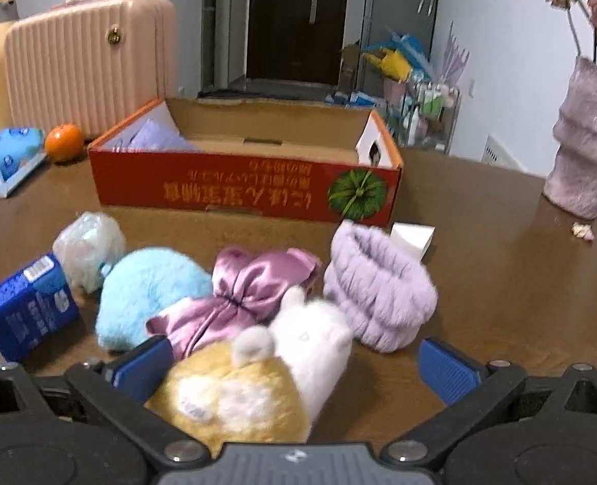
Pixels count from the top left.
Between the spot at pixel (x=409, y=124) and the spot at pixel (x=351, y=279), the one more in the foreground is the spot at pixel (x=351, y=279).
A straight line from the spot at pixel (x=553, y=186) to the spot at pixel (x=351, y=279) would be 45.2 cm long.
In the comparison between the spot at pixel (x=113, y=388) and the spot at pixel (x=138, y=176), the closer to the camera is the spot at pixel (x=113, y=388).
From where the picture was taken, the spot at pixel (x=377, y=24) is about 248.8 cm away.
